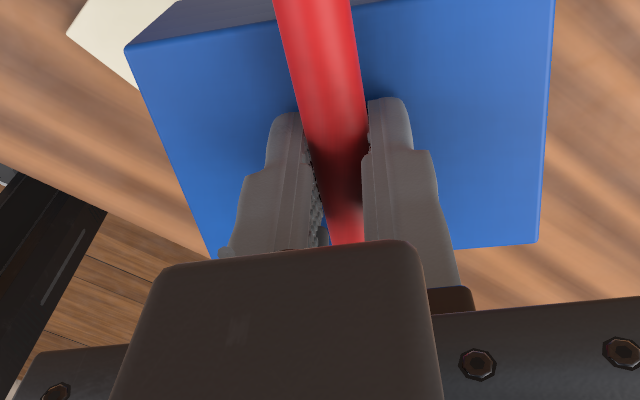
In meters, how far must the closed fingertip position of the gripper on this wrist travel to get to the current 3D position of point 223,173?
0.042

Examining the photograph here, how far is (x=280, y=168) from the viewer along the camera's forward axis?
0.127 meters

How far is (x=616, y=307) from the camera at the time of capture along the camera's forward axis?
6.8 centimetres

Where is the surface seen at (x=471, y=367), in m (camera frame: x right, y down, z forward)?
(0.020, 0.022, 0.066)

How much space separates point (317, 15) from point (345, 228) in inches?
2.49

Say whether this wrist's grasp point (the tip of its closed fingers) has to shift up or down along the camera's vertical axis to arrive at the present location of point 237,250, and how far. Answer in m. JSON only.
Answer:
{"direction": "down", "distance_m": 0.028}

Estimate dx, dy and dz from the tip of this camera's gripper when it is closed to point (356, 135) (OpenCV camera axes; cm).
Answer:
(0.2, 0.0, -2.3)

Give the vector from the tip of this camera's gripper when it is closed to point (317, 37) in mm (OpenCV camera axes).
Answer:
(-8, -20, -41)

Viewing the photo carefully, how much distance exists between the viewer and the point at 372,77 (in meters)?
0.145

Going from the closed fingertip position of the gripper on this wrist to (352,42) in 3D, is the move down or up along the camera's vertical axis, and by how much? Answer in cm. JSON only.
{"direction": "up", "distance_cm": 2.1}

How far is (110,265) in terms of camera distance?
5.660ft

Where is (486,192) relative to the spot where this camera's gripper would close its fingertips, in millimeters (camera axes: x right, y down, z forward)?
(47, 15, 8)

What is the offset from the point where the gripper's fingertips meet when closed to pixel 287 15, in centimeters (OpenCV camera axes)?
(-1.5, -2.4, -4.3)

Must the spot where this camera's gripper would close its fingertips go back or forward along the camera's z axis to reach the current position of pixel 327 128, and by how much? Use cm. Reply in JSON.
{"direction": "back", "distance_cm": 2.7}

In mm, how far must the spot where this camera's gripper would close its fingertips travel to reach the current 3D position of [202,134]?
45

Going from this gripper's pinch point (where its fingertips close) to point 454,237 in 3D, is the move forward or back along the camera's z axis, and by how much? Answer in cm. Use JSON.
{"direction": "forward", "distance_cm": 2.0}

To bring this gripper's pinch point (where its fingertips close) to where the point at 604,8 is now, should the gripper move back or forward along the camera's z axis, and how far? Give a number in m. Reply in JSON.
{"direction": "forward", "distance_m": 0.145}

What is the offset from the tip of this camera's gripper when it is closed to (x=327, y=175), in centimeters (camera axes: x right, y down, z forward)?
(-0.5, 1.1, -1.7)
